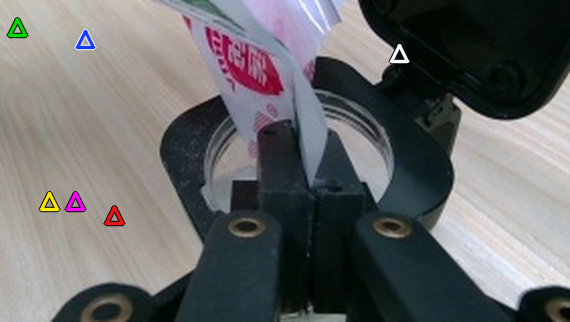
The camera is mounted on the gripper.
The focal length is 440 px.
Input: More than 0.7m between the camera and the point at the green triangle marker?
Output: no
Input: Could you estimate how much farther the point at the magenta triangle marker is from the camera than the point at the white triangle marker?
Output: around 0.084m
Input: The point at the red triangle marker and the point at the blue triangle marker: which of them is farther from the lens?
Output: the point at the blue triangle marker
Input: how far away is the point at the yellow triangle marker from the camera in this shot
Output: around 0.231m
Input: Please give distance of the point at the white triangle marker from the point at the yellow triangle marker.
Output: around 0.194m
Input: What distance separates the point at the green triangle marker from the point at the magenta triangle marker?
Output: around 0.198m
